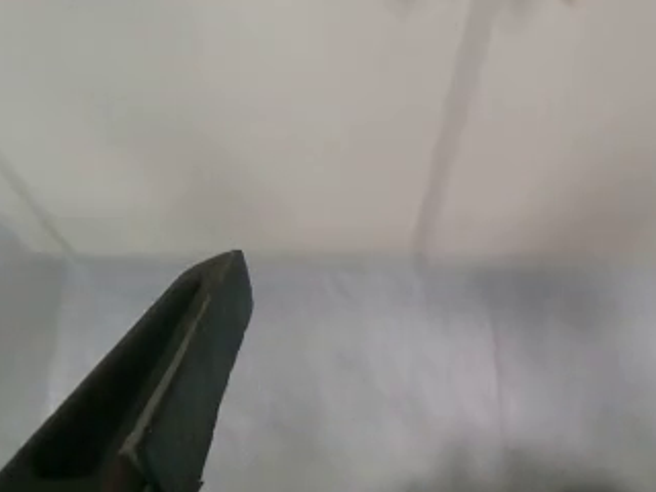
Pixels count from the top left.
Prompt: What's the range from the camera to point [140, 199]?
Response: approximately 73 cm

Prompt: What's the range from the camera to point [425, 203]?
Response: approximately 73 cm

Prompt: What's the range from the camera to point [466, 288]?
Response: approximately 96 cm

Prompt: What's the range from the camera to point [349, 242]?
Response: approximately 81 cm

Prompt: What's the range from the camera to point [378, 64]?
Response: approximately 55 cm

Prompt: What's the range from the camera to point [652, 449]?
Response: approximately 84 cm

